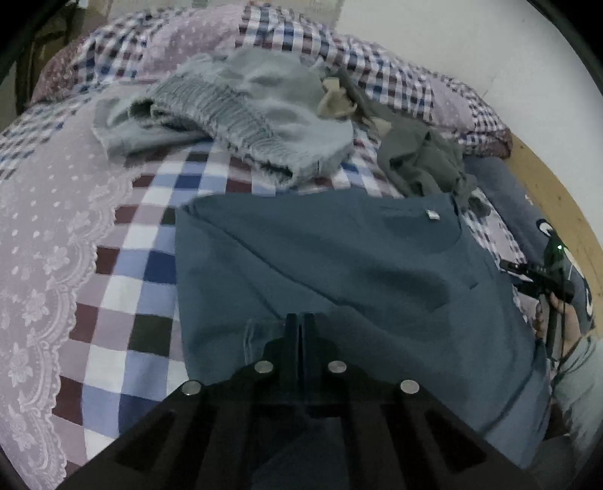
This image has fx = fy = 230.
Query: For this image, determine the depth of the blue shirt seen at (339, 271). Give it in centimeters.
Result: Approximately 16.8 centimetres.
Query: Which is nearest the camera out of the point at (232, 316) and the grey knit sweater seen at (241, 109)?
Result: The point at (232, 316).
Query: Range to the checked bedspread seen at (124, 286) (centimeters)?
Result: Approximately 11.4 centimetres.
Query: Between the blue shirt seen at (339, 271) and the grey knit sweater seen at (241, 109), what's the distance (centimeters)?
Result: Approximately 19.1 centimetres.
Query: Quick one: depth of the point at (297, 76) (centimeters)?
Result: Approximately 27.3 centimetres.
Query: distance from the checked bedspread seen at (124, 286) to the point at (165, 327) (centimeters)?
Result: Approximately 4.0 centimetres.
